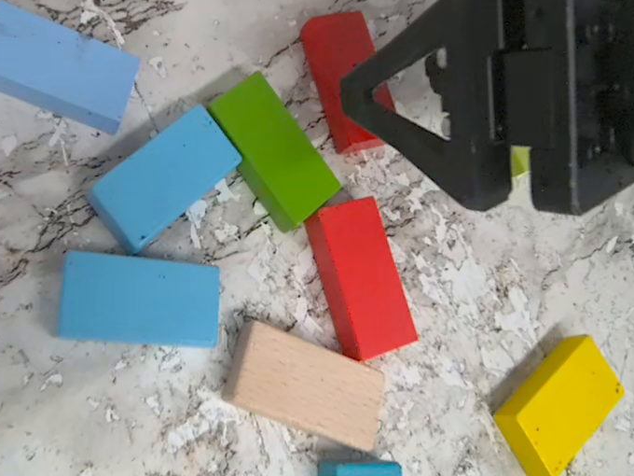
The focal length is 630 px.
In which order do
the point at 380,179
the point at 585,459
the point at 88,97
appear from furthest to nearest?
the point at 585,459 > the point at 380,179 > the point at 88,97

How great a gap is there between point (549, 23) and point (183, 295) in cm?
14.7

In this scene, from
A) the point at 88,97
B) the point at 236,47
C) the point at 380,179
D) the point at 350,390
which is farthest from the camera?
the point at 380,179

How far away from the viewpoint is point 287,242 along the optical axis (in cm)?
27.3

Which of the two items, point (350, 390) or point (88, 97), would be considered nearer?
point (88, 97)

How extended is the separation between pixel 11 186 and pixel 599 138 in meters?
0.198

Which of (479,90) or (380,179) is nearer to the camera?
(479,90)

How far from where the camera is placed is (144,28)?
0.260 meters

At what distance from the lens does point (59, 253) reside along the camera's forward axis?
0.227 meters

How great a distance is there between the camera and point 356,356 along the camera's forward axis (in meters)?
0.264

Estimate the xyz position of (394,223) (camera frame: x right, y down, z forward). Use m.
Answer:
(0.034, -0.008, 0.300)

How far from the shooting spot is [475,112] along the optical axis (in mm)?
195

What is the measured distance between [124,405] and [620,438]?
241mm

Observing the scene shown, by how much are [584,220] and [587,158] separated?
7.22 inches

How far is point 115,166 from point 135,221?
2.1 cm

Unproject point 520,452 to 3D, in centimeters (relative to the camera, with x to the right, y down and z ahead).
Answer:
(8.6, 8.6, 30.2)

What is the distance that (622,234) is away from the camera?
1.206ft

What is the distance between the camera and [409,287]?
0.298 meters

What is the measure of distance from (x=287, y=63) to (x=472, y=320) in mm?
141

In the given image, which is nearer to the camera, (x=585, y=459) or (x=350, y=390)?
(x=350, y=390)

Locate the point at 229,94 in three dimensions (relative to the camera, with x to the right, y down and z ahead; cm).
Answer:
(-3.7, -5.7, 25.7)

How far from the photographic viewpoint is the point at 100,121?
0.768 ft

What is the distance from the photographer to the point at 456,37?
194mm
